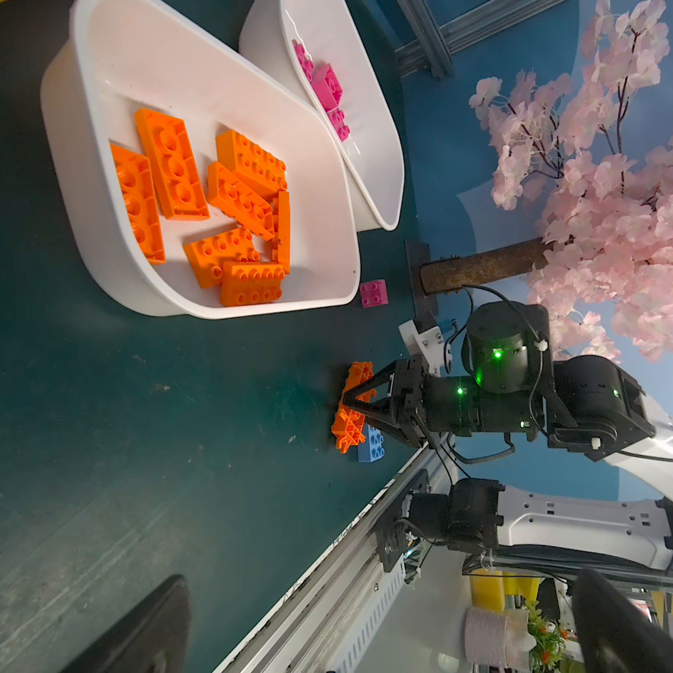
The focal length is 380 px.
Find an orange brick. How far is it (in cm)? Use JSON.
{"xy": [162, 132], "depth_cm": 25.3}
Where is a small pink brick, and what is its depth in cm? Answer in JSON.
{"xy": [372, 290], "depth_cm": 51.6}
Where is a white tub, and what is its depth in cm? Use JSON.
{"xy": [137, 57], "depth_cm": 22.7}
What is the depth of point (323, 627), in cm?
38.7
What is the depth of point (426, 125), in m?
0.77
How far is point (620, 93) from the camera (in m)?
0.51
